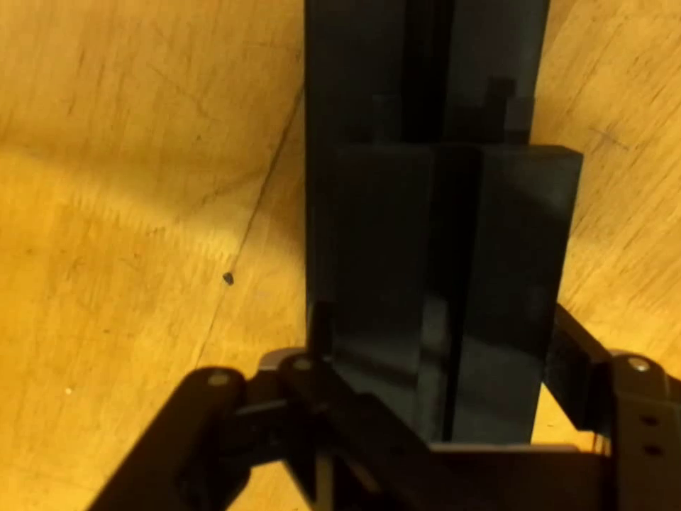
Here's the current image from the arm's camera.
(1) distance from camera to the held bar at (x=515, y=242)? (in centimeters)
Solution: 13.9 centimeters
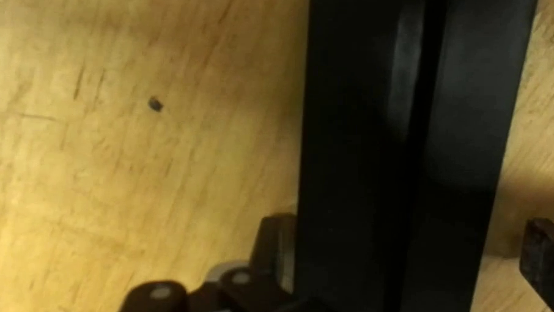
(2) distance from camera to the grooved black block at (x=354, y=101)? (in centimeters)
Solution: 13.4 centimeters
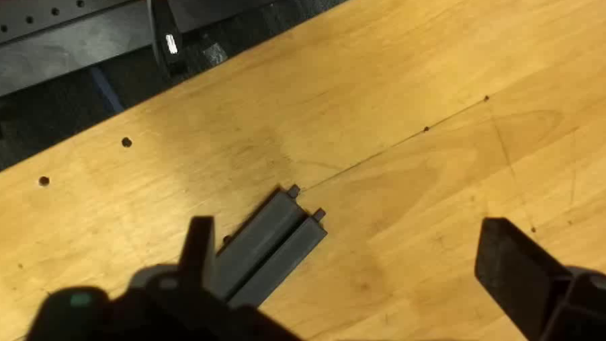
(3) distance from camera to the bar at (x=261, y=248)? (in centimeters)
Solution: 47.4 centimeters
